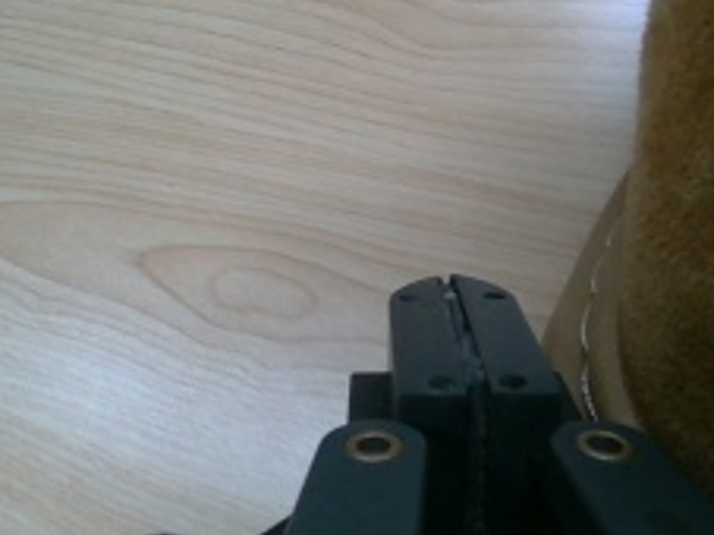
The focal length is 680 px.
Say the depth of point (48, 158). 18.9 cm
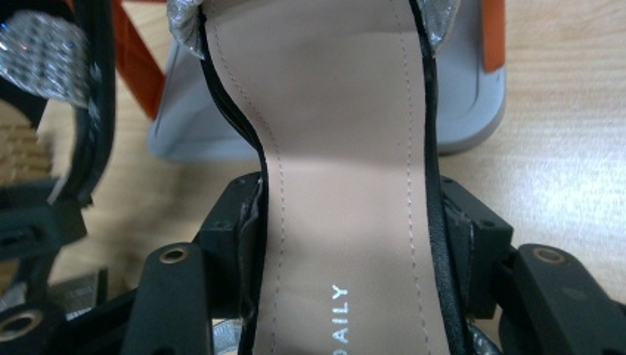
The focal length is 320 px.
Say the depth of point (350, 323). 7.5 cm
